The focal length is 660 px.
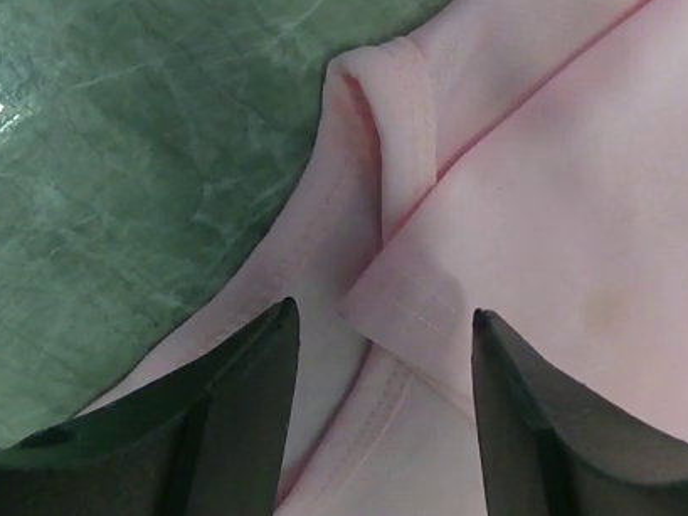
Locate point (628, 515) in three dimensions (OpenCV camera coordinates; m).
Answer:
(0.020, 0.018, 0.045)

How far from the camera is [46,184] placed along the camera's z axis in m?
0.132

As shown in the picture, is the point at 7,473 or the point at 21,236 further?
the point at 21,236

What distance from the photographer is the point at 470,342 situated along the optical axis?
16.7 cm

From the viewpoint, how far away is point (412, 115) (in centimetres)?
13.5

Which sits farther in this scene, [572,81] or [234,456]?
[572,81]

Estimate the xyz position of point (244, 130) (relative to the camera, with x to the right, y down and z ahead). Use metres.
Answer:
(-0.020, -0.026, 0.137)

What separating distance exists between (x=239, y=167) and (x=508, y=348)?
0.220 ft

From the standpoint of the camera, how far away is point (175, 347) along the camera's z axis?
0.504 feet

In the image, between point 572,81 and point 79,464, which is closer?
point 79,464

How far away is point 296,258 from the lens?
0.150 m

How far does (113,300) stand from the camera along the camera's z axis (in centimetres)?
14.6

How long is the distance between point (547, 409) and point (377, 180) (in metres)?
0.074

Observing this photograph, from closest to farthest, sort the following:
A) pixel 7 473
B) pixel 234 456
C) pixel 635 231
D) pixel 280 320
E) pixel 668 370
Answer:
pixel 7 473 → pixel 234 456 → pixel 280 320 → pixel 635 231 → pixel 668 370

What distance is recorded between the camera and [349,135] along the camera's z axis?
14.1 centimetres

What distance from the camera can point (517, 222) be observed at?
0.156 meters

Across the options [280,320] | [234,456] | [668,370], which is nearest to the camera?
[234,456]

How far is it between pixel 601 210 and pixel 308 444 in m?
0.098

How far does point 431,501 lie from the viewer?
0.197 m

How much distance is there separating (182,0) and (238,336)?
0.206 ft

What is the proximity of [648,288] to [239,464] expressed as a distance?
124mm

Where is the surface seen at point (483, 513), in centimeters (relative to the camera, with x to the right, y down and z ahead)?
(4.4, 8.0, 20.5)

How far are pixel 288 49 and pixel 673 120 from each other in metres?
0.093
